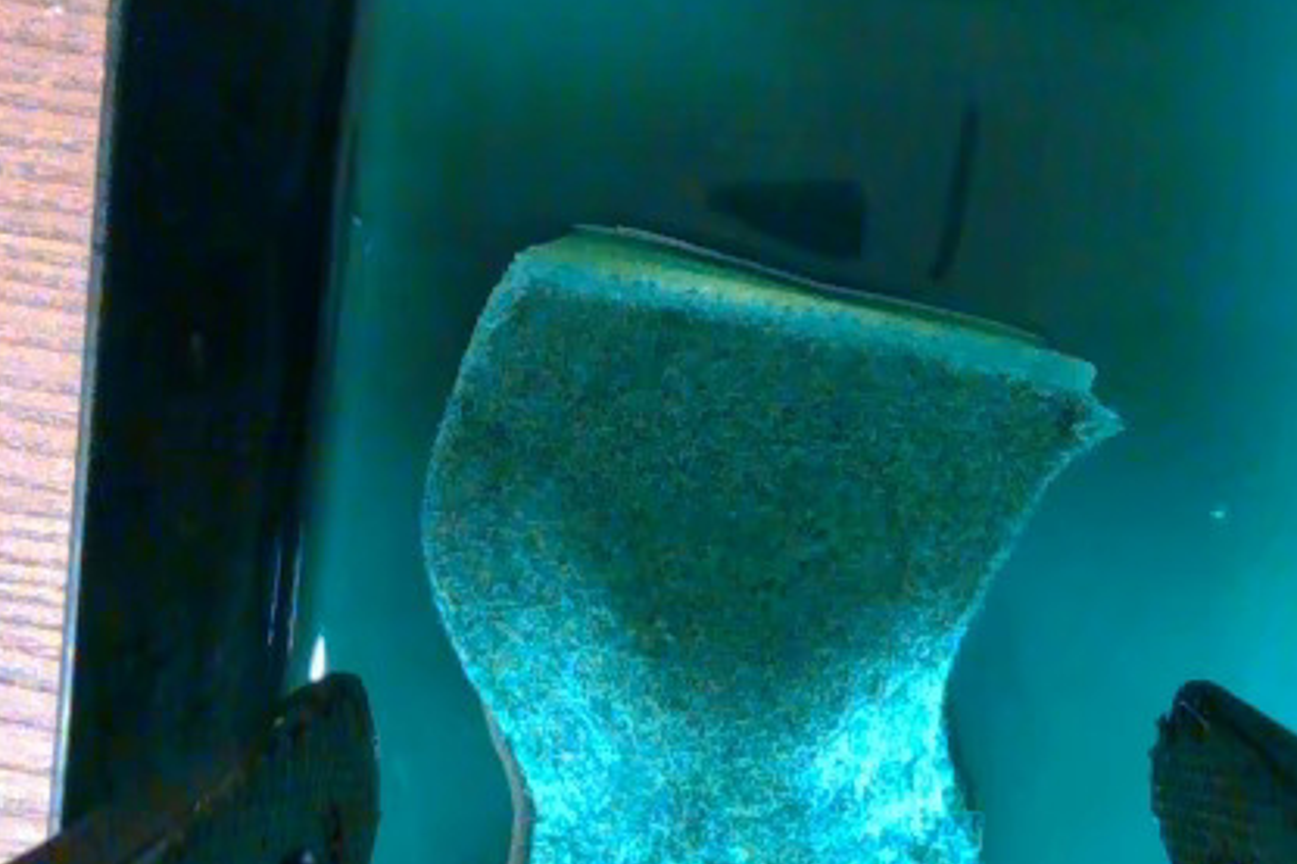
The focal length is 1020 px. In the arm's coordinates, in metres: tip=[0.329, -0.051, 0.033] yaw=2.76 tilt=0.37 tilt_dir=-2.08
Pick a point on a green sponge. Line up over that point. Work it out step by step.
Green sponge: at (734, 591)
Going straight down, the gripper lands at: (753, 680)
Error right in the image ≈ -0.002 m
Error up in the image ≈ 0.010 m
Image right, in the arm's axes = (cos(yaw), sin(yaw)) = (cos(2.76), sin(2.76)) = (-0.928, 0.372)
Image up, in the arm's axes = (-sin(yaw), cos(yaw)) = (-0.372, -0.928)
Move = error right × image right + error up × image up = -0.002 × (-0.928, 0.372) + 0.010 × (-0.372, -0.928) = (-0.002, -0.010) m
Target = tip + move = (0.329, -0.051) + (-0.002, -0.010) = (0.327, -0.061) m
Distance to move = √((-0.002)² + (-0.010)²) = 0.010 m
Lined up already (within 0.02 m)? 0.010 < 0.02, so yes
